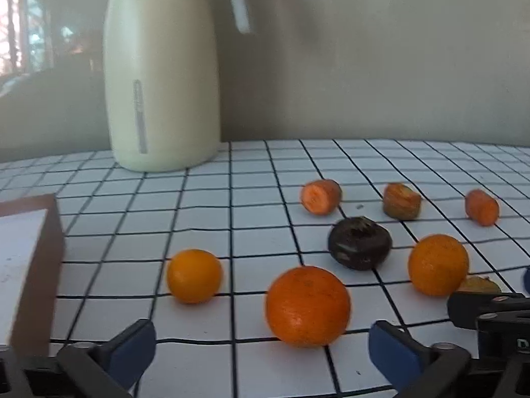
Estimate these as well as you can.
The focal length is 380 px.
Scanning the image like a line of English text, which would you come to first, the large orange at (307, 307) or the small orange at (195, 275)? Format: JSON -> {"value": "the small orange"}
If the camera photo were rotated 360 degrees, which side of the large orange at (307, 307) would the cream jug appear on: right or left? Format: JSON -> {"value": "left"}
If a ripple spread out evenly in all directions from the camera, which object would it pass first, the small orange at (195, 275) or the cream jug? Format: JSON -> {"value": "the small orange"}
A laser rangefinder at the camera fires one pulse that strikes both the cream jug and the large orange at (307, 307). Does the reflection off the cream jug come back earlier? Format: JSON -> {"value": "no"}
